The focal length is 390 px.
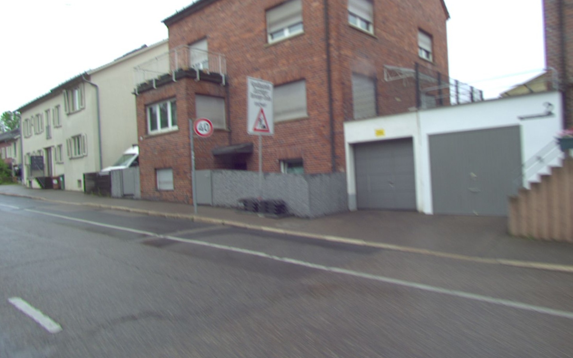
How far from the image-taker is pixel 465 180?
9.97 meters

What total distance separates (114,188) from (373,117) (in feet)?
44.2

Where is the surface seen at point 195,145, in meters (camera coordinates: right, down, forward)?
(-3.47, -1.24, 14.92)

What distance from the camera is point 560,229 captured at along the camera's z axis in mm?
6913

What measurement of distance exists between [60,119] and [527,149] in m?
29.9

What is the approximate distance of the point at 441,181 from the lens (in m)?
10.4

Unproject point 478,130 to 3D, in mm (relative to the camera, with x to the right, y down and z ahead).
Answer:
(4841, -1187, 9621)

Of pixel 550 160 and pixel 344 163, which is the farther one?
pixel 344 163

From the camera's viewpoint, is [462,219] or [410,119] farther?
[410,119]

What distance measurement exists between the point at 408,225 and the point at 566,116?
429 centimetres

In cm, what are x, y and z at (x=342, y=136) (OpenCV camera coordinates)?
(179, -132, 1244)

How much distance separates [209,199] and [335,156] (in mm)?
4780

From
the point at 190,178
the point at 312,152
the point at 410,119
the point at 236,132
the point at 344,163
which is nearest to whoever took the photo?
the point at 410,119

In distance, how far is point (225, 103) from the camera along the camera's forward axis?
1610cm

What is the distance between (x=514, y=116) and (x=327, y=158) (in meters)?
5.60

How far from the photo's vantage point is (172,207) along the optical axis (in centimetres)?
1428

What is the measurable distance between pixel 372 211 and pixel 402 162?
176 centimetres

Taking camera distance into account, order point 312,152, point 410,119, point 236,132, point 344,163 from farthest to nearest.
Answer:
point 236,132, point 312,152, point 344,163, point 410,119

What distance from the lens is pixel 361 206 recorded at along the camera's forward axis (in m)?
12.5

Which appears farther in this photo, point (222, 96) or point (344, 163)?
point (222, 96)

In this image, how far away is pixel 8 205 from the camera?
18060 mm

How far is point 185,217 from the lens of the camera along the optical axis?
39.6 ft

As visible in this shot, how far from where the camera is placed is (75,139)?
23.9 meters
